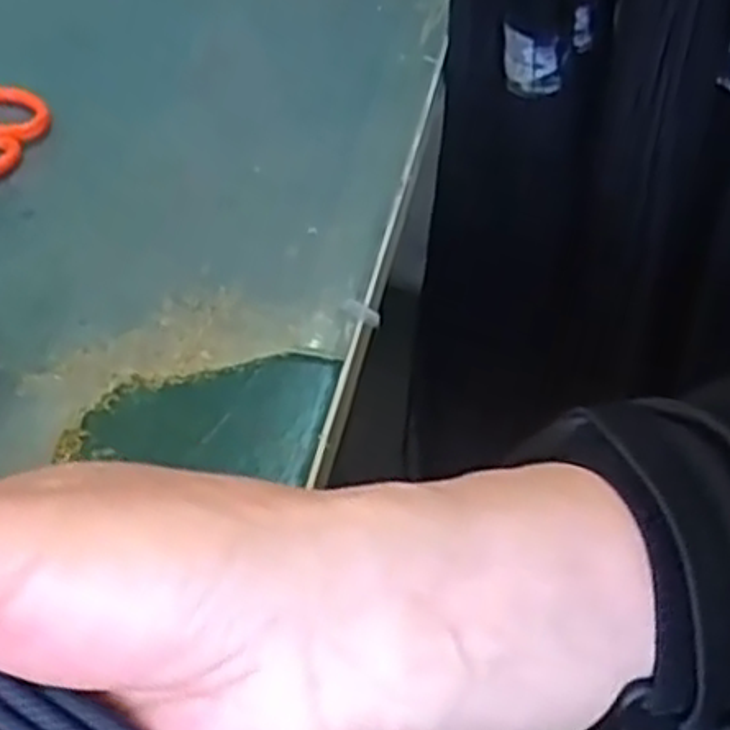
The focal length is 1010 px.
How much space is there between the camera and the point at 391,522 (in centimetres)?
17.8

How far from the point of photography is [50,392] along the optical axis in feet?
1.287

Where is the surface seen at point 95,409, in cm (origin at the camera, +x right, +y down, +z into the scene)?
(-10.4, 1.7, 38.7)

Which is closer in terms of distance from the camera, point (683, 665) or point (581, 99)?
point (683, 665)

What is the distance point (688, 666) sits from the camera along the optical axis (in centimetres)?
21.4

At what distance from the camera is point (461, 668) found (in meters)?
0.181

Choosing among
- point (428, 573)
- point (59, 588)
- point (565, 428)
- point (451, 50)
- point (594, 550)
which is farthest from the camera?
point (451, 50)

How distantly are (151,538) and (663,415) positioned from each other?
134mm

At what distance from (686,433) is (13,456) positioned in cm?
23.9

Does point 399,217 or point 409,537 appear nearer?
point 409,537

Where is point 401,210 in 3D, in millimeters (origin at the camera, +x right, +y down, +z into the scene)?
(17, -72, 473)

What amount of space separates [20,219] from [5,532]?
1.113ft

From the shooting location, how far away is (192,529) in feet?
0.533

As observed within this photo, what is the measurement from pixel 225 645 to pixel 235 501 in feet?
0.077

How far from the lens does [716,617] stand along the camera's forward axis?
0.745 ft

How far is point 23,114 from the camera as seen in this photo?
521 millimetres

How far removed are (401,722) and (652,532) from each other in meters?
0.069

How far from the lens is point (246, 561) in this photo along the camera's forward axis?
0.538 ft

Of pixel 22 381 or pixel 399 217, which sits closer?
pixel 22 381

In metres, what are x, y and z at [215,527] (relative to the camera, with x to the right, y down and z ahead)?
(-0.024, 0.027, 0.164)

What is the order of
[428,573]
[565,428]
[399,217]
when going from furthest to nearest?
[399,217], [565,428], [428,573]

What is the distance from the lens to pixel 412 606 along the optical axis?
17.6cm

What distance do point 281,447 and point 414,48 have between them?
267 mm
